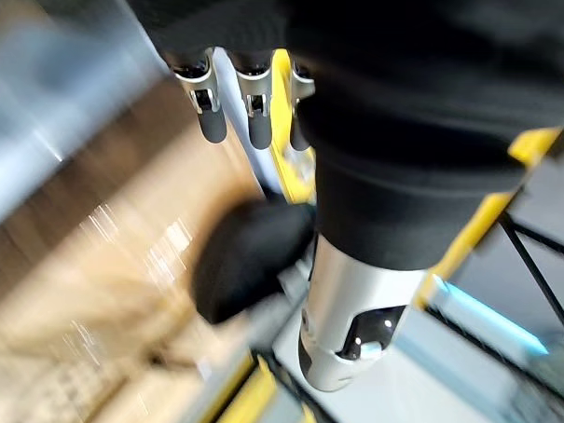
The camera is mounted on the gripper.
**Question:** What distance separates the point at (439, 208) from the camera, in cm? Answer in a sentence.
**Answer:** The range from the camera to the point at (439, 208) is 5.9 cm.

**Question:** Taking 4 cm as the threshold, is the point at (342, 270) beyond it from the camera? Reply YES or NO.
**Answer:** YES.

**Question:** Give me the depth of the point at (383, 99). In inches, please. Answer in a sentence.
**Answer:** The point at (383, 99) appears at a camera distance of 2.0 in.

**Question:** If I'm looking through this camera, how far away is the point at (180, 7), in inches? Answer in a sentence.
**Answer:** The point at (180, 7) lies at roughly 2.6 in from the camera.

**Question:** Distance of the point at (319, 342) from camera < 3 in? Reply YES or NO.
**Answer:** NO.

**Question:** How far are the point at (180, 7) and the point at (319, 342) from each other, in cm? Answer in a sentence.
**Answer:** Taking depth into account, the point at (180, 7) and the point at (319, 342) are 10.5 cm apart.

